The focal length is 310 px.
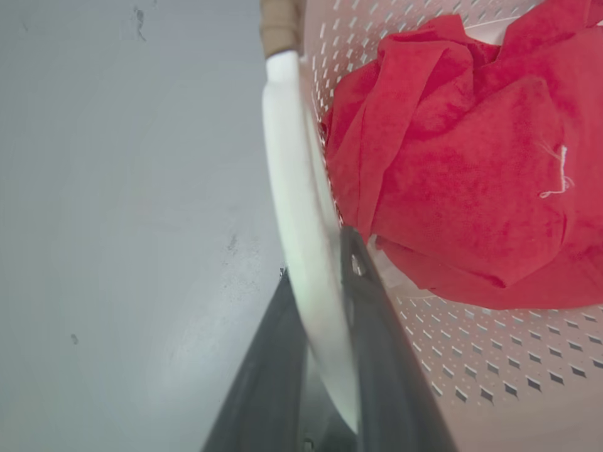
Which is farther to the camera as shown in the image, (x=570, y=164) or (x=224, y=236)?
(x=224, y=236)

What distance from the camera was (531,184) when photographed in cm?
17.2

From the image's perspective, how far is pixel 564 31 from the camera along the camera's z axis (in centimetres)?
17.8

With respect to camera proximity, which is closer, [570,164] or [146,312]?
[570,164]

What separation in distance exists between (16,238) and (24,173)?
88mm

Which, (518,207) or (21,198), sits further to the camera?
(21,198)

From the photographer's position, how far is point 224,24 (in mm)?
379

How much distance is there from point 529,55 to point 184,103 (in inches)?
14.50

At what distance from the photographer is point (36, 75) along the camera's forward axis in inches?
16.72

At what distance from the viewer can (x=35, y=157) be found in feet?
1.431

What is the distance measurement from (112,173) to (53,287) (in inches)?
6.80

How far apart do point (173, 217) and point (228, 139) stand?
12.0 centimetres

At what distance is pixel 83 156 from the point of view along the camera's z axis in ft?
1.390

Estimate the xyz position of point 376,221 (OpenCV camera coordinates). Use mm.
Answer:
(49, -3, 197)

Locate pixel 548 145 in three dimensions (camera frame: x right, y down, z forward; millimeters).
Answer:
(151, -50, 169)

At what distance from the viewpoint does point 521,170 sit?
17.3 centimetres

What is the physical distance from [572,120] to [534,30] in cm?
7.1

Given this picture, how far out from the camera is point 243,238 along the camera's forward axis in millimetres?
392

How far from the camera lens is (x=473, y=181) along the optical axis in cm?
17.7

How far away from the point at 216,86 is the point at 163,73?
0.233 feet

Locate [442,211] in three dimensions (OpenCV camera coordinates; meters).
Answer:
(0.086, -0.009, 0.181)
